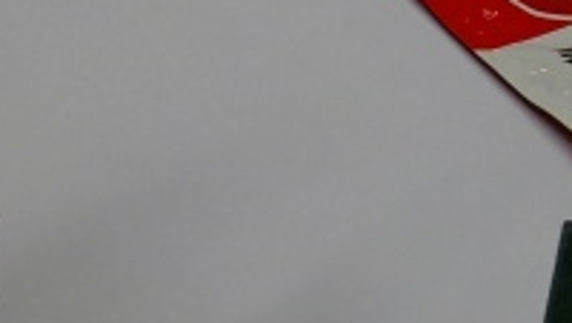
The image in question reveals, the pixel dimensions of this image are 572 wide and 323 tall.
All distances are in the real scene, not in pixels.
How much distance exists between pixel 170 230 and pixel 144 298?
0.03 metres

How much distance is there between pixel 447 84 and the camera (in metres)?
0.24

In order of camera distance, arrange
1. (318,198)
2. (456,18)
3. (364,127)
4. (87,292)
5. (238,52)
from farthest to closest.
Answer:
(456,18), (238,52), (364,127), (318,198), (87,292)

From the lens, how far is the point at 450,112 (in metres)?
0.23

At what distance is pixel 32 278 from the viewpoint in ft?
0.55

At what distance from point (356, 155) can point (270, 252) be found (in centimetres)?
5.0

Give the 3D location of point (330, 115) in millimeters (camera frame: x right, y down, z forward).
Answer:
(15, -16, 226)

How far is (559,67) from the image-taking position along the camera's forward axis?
0.802 feet

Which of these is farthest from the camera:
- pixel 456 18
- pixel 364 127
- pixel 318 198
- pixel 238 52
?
pixel 456 18

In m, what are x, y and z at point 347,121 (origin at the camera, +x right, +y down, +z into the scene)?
(0.021, -0.014, 0.224)

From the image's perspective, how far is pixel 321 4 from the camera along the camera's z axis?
0.901 ft

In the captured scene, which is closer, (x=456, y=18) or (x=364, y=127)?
(x=364, y=127)

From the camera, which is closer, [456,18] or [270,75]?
[270,75]

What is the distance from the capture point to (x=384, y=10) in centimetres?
27.5

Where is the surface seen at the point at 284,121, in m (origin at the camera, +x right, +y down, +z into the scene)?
(-0.001, -0.014, 0.222)

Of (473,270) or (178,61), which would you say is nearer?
(473,270)

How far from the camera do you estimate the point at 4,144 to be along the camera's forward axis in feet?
0.67

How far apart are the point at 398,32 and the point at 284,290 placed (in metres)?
0.13

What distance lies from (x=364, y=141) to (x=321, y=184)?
26mm

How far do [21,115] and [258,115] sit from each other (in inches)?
3.36

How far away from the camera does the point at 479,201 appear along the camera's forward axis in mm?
203

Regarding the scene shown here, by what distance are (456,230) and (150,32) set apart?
0.14 m

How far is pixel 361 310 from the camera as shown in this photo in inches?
6.74
